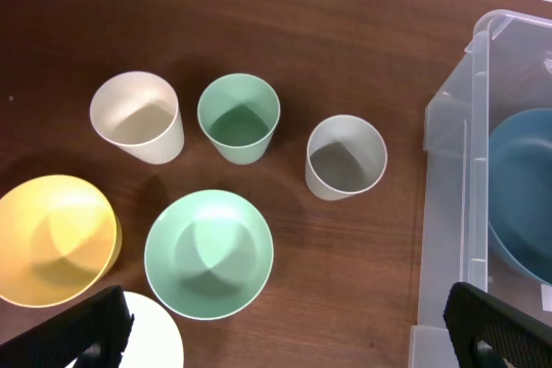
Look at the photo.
Relative to the yellow bowl at (50, 233), is the camera's pointing error a rightward one?
=> yes
Reading the photo left to right like a line of English text, do you come to the yellow bowl at (50, 233) before or after the photo's centre?
=> before
Does the right side of the frame lie nearer to the container at (539, 62) than the left side does?
=> yes
Counting everything to the gripper's right as seen by the camera, is the green cup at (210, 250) one of the things counted?
=> no
